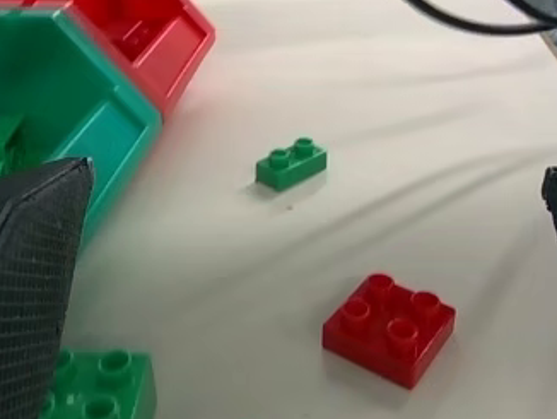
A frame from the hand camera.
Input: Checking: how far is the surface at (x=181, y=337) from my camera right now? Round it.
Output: 23 centimetres
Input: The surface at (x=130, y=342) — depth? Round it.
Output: 23 centimetres
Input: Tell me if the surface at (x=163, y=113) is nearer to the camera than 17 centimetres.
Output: no
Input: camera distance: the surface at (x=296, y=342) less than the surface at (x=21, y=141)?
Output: yes
